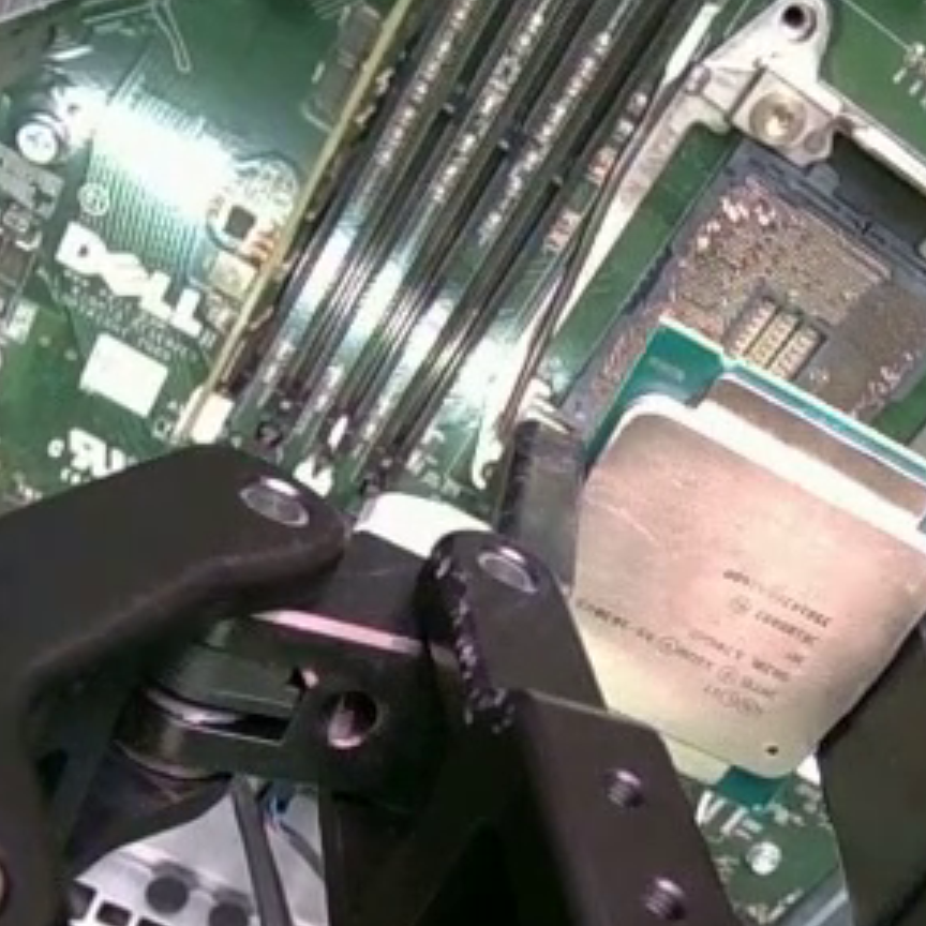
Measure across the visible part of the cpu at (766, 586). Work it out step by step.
Physical span ~ 4.2 cm
Opposite edges: (583, 483), (891, 657)
Span in the image = sqrt((891 - 583)**2 + (657 - 483)**2) = 354 px
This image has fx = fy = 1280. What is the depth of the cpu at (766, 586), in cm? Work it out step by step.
Distance = focal length * physical span / span in the image = 1280 * 4.2 / 354 = 15.2 cm
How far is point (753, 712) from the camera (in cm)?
15.5
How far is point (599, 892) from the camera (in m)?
0.08
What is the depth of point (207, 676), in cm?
10.0
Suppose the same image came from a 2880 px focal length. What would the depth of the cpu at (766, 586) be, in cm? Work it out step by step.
Distance = focal length * physical span / span in the image = 2880 * 4.2 / 354 = 34.2 cm
